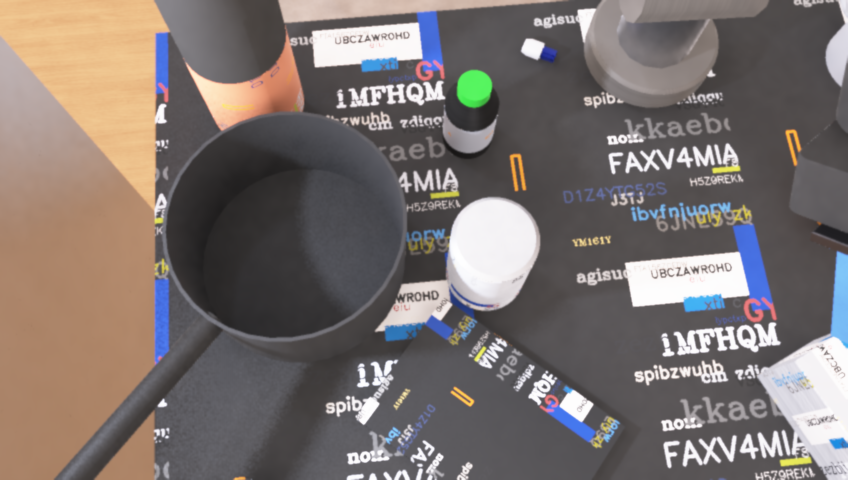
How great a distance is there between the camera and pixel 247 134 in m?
0.702

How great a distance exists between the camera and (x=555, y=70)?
32.85 inches

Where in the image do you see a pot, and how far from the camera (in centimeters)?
[272,254], 76.3 centimeters

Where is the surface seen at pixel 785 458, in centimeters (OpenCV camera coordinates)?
(32.3, 19.5, 71.5)

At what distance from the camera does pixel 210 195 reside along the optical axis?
0.736 m

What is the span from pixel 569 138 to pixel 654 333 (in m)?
0.211

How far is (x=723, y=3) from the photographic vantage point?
0.678 meters

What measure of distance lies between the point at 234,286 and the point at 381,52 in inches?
11.31

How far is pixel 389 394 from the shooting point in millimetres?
717

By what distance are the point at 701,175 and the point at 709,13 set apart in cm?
17.3

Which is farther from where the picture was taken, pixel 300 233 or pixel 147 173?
pixel 147 173

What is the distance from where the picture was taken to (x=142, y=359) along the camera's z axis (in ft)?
3.948

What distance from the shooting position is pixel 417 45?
841 mm

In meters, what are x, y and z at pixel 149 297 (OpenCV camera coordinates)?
(-0.434, 0.091, 1.266)

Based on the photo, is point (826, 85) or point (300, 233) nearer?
point (300, 233)

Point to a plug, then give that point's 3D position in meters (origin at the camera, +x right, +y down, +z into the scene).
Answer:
(538, 50), at (0.118, -0.196, 0.828)

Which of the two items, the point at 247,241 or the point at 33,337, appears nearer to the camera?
the point at 247,241

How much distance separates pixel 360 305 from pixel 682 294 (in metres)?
0.305

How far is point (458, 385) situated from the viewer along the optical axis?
0.721 meters
